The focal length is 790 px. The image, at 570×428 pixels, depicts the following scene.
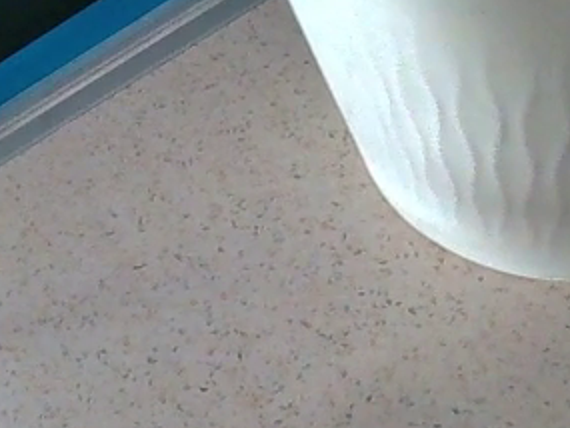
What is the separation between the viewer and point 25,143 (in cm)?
54.7

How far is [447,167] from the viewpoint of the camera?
1.046ft

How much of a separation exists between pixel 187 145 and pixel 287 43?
0.306ft

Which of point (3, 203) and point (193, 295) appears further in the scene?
point (3, 203)

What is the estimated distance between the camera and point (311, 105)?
481 mm

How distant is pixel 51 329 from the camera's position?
45.2 cm

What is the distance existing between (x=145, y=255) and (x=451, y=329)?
177 millimetres

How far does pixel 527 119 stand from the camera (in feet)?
0.843

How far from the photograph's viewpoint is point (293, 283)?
0.430m

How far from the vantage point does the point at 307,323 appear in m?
0.418

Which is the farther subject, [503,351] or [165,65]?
[165,65]

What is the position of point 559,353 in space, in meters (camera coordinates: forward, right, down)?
(0.384, 0.125, 0.064)

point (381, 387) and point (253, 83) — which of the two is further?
point (253, 83)

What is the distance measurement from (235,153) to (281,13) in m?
0.109

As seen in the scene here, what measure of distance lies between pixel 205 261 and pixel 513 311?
6.47 inches

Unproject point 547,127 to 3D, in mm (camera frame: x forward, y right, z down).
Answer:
(258, 81, -27)

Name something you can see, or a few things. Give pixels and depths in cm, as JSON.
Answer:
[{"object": "blue-edged metal rail", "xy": [27, 97], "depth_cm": 57.4}]

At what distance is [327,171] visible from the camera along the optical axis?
0.458 meters
